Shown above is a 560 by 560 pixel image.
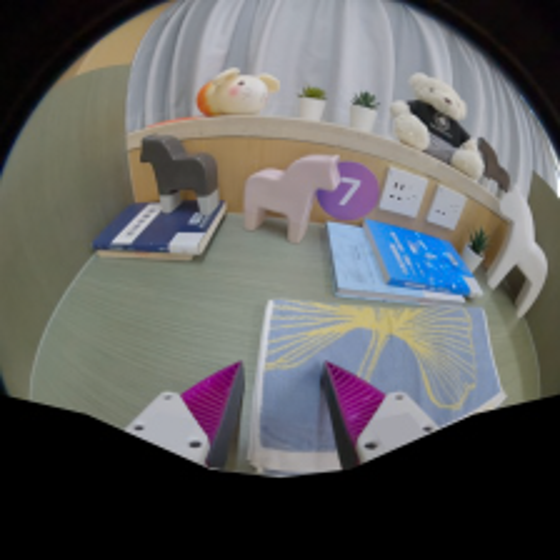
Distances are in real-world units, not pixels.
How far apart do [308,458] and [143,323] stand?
0.743 feet

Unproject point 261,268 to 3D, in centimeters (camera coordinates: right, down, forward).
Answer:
(-2.7, -1.5, 30.7)

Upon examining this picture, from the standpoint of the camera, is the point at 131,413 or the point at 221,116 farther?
the point at 221,116

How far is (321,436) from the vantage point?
0.14m

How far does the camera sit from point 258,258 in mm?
323

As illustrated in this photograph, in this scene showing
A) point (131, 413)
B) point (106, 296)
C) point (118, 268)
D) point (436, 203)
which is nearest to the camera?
point (131, 413)

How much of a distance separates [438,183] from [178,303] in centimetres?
49.2

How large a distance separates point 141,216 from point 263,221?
0.24m

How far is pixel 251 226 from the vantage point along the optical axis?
1.215ft

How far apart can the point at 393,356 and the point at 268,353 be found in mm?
135

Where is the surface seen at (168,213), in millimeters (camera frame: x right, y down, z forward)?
(-204, -120, 350)

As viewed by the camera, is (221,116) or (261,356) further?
(221,116)

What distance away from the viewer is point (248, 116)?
11.76 inches

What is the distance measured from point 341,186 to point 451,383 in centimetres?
35.5

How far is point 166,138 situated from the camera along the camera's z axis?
26.2 cm

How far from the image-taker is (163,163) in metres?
0.28

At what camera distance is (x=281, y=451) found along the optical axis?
134mm

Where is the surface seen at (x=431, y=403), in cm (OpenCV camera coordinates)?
(15.9, 13.2, 15.8)

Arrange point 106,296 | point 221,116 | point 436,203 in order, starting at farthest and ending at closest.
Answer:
point 436,203, point 221,116, point 106,296

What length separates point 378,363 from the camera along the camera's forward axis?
0.651ft

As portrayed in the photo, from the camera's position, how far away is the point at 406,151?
0.29 meters

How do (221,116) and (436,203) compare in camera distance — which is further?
(436,203)

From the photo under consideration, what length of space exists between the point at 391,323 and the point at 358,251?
0.451ft
